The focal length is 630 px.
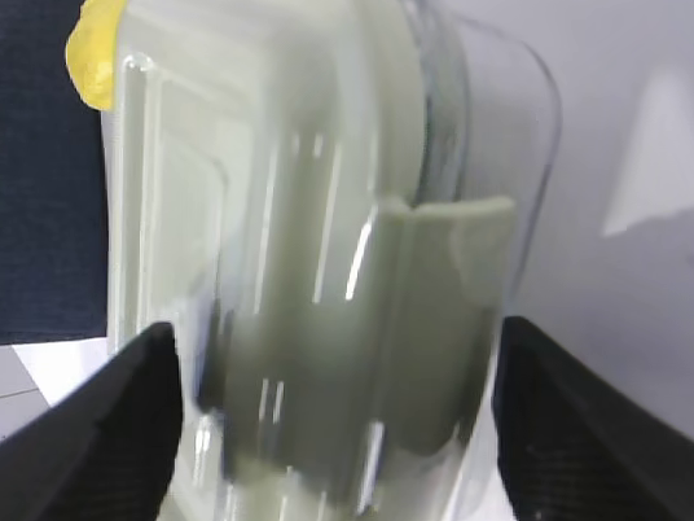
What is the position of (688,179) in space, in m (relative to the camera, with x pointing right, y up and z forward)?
(0.059, 0.014, 0.111)

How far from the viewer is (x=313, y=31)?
0.093 m

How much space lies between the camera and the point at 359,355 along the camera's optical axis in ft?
0.315

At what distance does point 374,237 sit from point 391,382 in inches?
0.96

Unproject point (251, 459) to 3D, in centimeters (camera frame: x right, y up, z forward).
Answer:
(-1.6, -3.3, 10.9)

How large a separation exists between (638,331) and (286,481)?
71mm

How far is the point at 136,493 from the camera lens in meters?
0.098

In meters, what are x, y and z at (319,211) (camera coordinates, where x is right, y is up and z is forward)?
(-0.004, 0.007, 0.092)

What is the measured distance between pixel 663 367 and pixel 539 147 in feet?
0.162

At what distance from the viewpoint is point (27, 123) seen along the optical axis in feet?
1.063

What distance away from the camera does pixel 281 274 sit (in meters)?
0.096

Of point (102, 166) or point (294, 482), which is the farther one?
point (102, 166)

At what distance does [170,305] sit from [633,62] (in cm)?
10.0

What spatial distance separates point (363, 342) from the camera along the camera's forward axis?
0.095 metres

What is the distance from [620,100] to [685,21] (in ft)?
0.055

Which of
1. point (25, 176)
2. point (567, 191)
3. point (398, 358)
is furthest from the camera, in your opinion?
point (25, 176)

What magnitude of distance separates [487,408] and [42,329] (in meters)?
0.282

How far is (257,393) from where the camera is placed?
0.104 metres

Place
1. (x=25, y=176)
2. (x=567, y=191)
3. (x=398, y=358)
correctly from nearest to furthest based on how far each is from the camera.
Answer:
(x=398, y=358)
(x=567, y=191)
(x=25, y=176)

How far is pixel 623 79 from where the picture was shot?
11.8 centimetres

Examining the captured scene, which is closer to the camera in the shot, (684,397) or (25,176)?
(684,397)

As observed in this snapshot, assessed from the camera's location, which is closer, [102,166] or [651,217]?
[651,217]

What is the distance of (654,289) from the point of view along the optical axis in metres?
0.119
